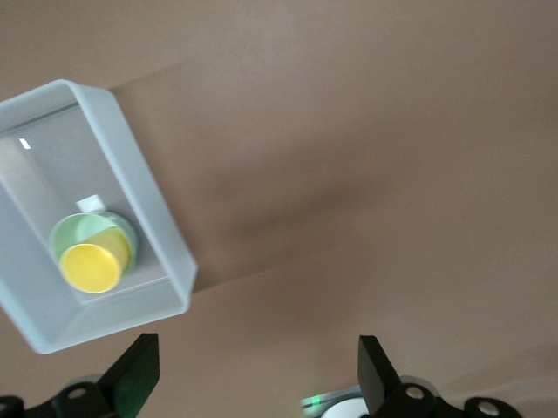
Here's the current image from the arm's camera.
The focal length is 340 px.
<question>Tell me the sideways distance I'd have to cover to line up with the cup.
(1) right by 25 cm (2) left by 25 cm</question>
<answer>2</answer>
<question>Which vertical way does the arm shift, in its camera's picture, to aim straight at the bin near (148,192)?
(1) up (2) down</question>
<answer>1</answer>
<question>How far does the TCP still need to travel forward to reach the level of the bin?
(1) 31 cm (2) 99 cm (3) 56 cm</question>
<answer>1</answer>
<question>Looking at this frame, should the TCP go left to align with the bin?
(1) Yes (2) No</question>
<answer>1</answer>
